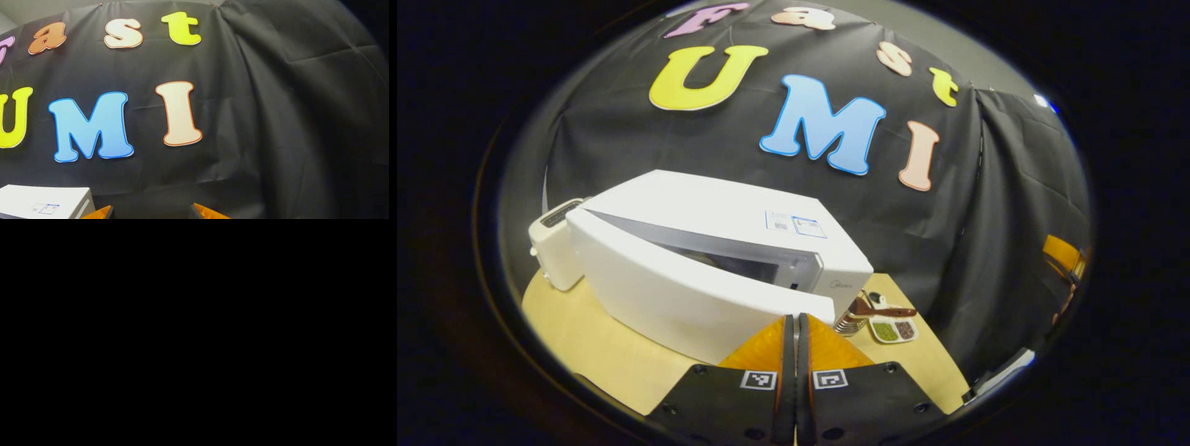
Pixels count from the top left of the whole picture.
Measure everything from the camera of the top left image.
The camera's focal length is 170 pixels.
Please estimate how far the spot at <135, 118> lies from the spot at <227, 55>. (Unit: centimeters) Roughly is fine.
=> About 58 centimeters.
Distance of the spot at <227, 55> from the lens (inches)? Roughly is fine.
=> About 33 inches.
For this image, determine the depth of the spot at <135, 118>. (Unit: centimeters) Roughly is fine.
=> About 67 centimeters.
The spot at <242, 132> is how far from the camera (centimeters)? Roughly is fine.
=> About 76 centimeters.
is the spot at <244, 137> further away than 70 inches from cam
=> No.
